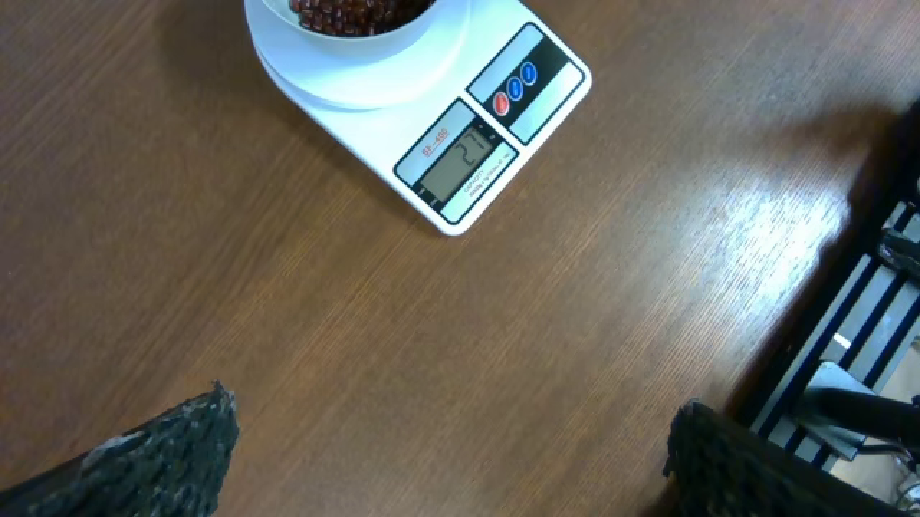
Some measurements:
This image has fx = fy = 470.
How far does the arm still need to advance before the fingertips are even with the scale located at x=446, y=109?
About 249 millimeters
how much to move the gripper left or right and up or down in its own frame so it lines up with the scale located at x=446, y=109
10 millimeters left and 25 millimeters up
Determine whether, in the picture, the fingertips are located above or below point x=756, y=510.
Above
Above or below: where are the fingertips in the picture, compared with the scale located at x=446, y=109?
Below
